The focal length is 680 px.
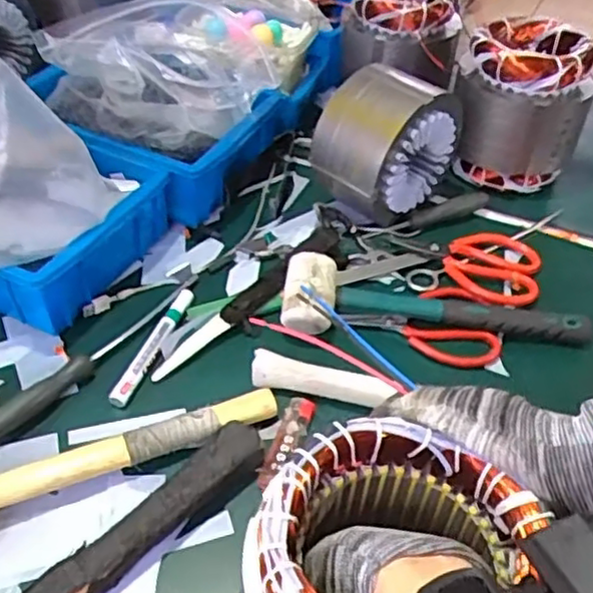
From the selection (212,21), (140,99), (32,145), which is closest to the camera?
(32,145)

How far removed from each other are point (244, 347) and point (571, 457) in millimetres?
344

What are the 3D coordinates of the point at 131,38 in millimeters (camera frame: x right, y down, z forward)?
(-182, -285, 752)

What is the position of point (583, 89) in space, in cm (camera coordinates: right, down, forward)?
(30.0, -21.6, 71.9)

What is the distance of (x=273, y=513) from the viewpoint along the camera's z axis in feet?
1.093

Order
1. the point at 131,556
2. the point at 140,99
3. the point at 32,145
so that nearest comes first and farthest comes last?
1. the point at 131,556
2. the point at 32,145
3. the point at 140,99

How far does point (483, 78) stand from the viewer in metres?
0.750

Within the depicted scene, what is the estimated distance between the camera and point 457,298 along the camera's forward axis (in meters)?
0.673

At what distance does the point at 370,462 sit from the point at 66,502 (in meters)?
0.265

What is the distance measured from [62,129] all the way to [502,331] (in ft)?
1.427

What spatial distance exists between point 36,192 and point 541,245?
1.718 feet

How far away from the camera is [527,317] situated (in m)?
0.642

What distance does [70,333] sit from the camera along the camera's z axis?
638 mm

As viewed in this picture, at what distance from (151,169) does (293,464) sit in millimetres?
419

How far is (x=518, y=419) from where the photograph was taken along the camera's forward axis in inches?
13.93

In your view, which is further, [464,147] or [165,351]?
[464,147]

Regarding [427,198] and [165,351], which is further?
[427,198]

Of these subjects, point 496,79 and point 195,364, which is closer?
point 195,364

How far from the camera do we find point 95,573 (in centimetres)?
45.7

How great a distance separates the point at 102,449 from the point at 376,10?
0.599 metres

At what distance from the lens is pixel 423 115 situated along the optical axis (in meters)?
0.671

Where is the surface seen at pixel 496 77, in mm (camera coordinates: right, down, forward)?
(212, -232, 728)

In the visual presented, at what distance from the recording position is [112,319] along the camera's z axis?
0.651 m
